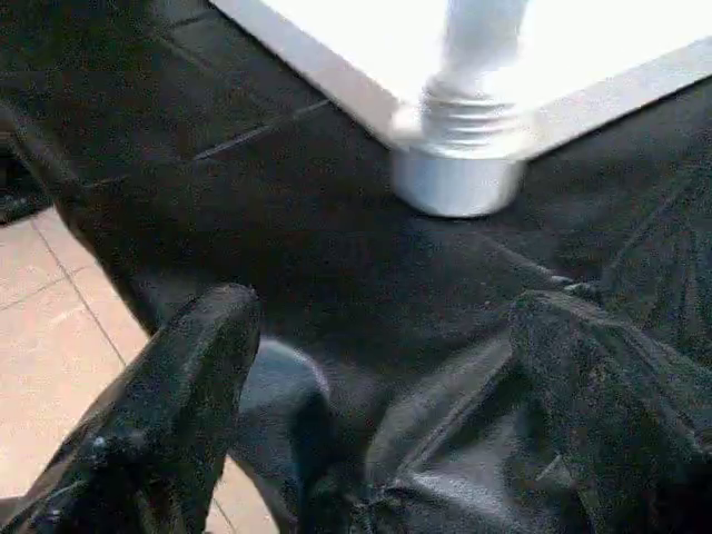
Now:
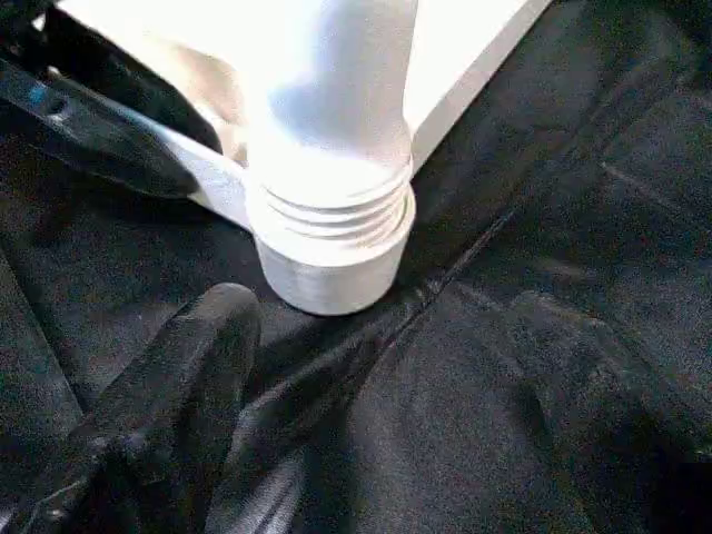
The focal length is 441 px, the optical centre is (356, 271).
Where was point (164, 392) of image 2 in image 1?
on the gripper
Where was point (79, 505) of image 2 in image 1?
on the gripper
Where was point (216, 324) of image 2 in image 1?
on the gripper
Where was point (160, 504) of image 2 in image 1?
on the gripper
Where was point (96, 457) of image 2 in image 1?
on the gripper
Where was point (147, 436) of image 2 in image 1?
on the gripper
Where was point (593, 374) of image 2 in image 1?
on the gripper
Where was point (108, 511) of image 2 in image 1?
on the gripper
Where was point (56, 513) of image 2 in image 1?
on the gripper
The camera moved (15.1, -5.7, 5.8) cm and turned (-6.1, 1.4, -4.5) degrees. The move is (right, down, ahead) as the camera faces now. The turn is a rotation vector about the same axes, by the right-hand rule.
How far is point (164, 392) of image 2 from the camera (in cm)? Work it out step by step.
In image 1: it moves with the camera, so can't triangulate
Depth ≈ 6.6 cm
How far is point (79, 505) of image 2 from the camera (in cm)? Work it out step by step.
In image 1: it moves with the camera, so can't triangulate
Depth ≈ 5.2 cm
